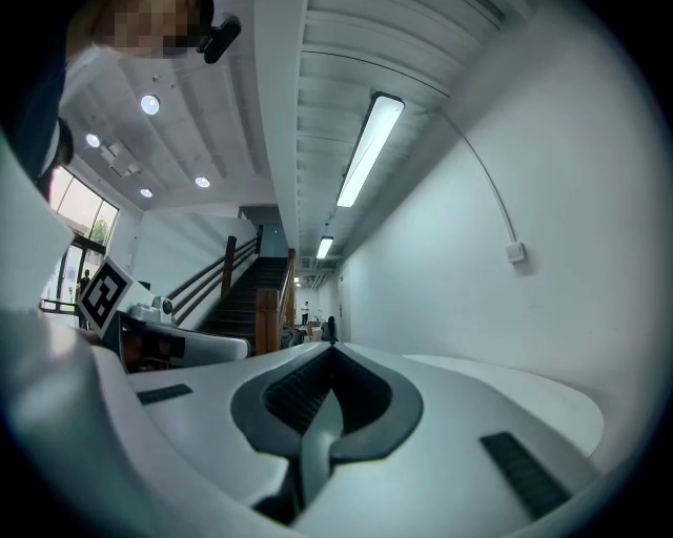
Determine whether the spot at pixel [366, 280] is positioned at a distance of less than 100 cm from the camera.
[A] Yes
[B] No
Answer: [B]
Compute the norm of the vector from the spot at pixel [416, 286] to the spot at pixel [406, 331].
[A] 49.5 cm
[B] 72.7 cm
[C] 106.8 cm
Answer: [A]
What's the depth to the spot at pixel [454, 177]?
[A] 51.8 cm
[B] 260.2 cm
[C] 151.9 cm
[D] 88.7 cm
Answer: [D]
